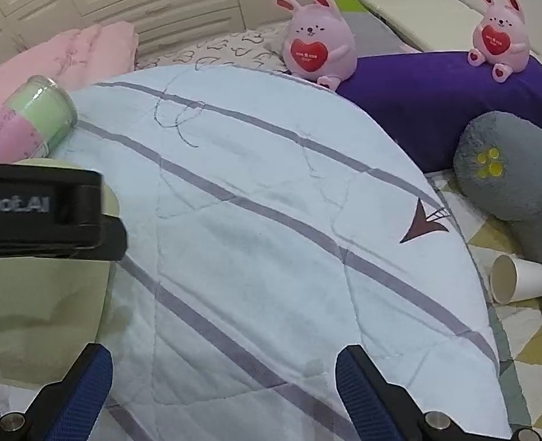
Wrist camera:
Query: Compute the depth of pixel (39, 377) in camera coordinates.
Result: Estimated at 4.9 in.
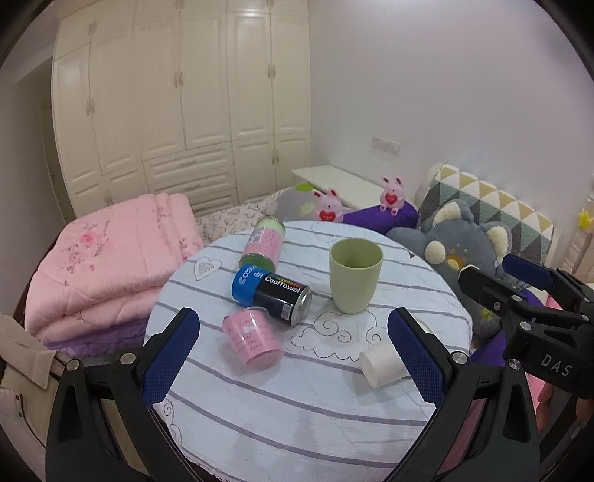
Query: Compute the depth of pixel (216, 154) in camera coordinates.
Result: Estimated at 69.4 in.
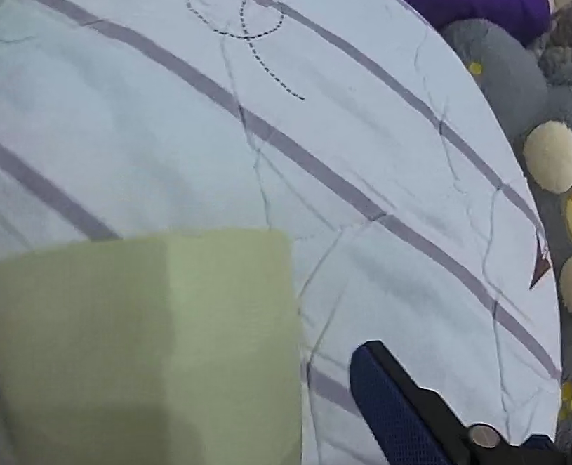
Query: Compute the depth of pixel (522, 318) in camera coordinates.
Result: Estimated at 7.5 in.
